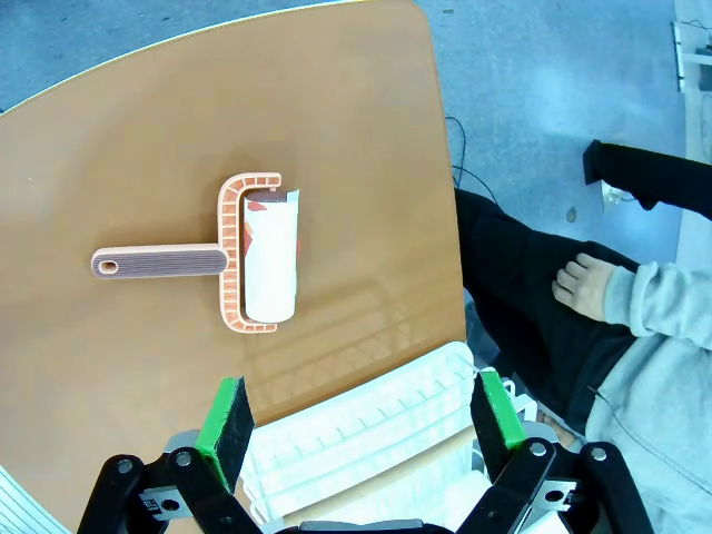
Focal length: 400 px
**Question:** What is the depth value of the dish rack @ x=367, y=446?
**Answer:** 40 cm

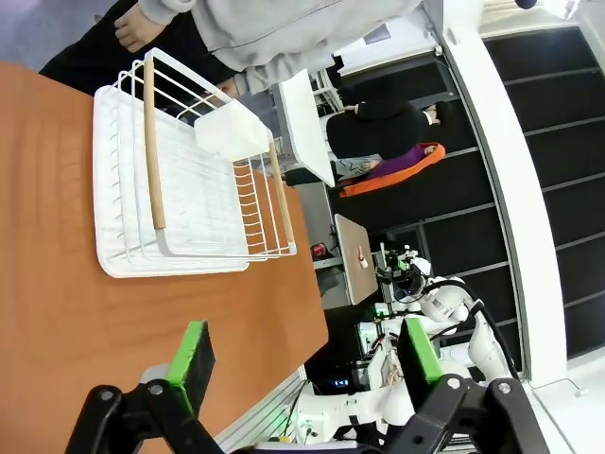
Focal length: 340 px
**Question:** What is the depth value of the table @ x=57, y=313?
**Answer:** 33 cm

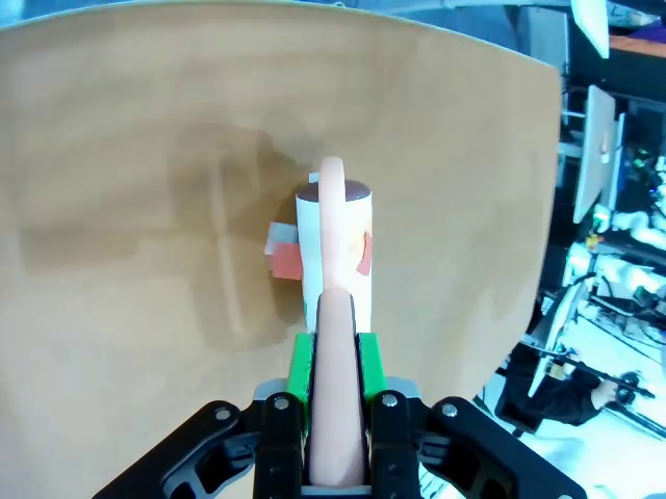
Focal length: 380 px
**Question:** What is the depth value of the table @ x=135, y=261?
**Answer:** 17 cm

